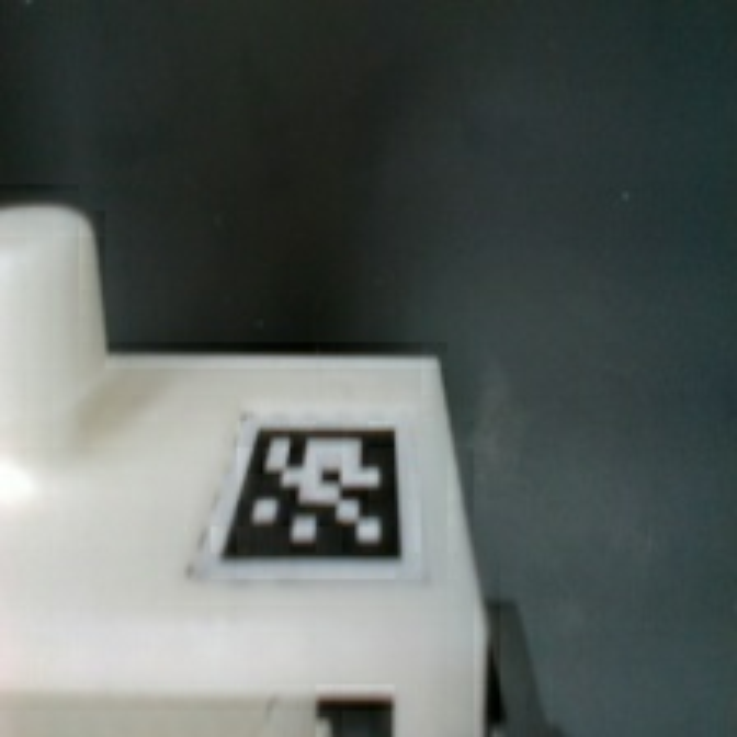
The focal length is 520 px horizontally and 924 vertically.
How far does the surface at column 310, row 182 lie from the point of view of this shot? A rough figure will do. Roughly 0.13 metres
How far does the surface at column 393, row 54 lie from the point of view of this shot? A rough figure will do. Roughly 0.12 metres
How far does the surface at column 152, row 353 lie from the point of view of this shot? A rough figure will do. Roughly 0.14 metres
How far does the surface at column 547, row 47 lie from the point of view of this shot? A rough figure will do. Roughly 0.12 metres
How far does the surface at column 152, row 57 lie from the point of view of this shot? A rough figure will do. Roughly 0.13 metres
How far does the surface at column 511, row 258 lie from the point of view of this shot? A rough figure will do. Roughly 0.13 metres
